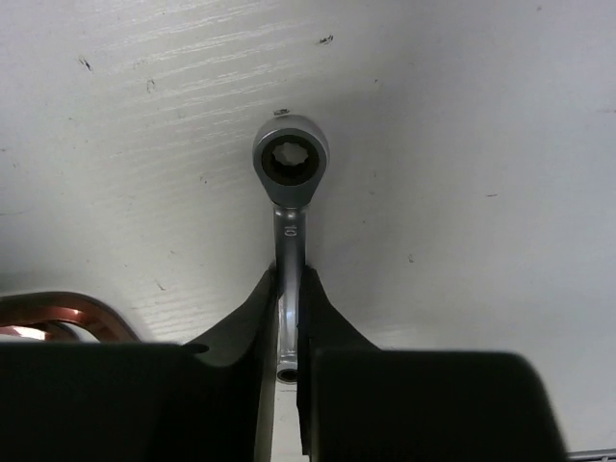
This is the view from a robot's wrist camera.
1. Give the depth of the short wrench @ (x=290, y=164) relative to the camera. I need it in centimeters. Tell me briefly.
The short wrench @ (x=290, y=164) sits about 11.3 cm away.
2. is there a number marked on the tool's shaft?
yes, there's a number marked on it.
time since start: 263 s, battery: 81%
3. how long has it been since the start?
it's been 263 s since the start.
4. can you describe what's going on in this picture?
a metal wrench with a ring-shaped end is on a pale, scuffed surface, with dark gripper fingers reaching in from the bottom. part of a shiny reddish-brown curved object shows at the lower left.
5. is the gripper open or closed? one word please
closed
